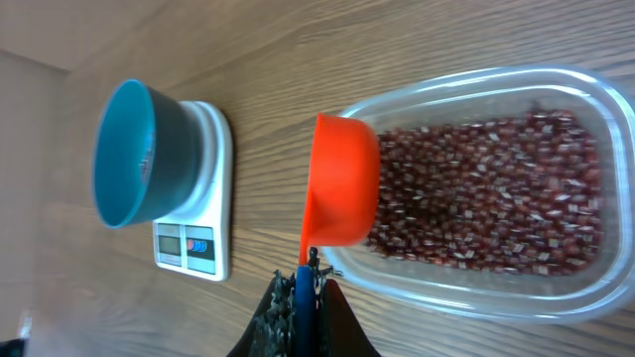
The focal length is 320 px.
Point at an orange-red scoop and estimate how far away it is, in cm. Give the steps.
Position in the image: (340, 204)
Opposite edges: (335, 245), (351, 119)
Apparent span = √((351 − 335)² + (245 − 119)²) = 127 px
Physical span ≈ 5.5 cm
Depth = focal length × physical span / apparent span = 320 × 5.5 / 127 = 13.9 cm
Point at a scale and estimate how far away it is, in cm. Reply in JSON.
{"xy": [190, 232], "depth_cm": 39.7}
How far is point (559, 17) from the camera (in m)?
0.203
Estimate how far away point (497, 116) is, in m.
0.186
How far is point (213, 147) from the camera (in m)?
0.370
